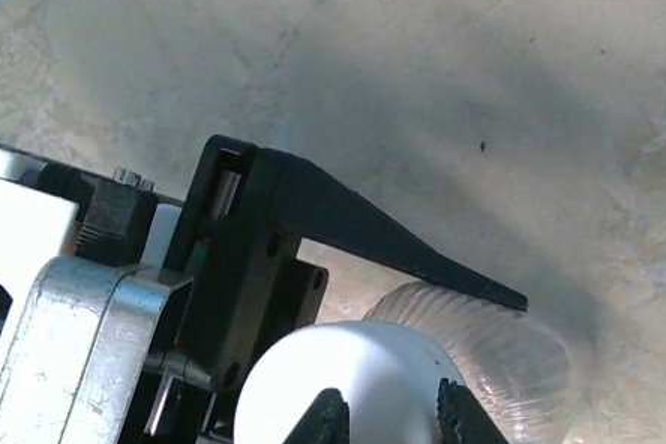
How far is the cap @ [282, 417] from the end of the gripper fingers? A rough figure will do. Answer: 2 centimeters.
